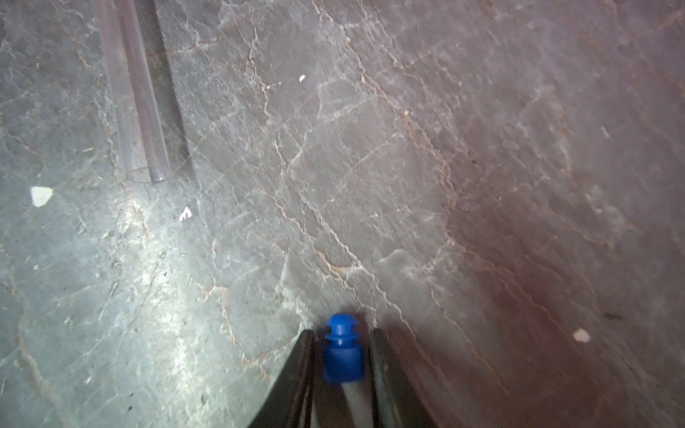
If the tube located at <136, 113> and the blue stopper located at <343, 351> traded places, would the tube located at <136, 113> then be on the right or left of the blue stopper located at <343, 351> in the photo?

right

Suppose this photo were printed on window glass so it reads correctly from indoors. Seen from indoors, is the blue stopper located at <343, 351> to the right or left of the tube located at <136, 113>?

right

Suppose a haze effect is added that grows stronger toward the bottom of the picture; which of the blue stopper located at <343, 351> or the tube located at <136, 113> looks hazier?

the blue stopper

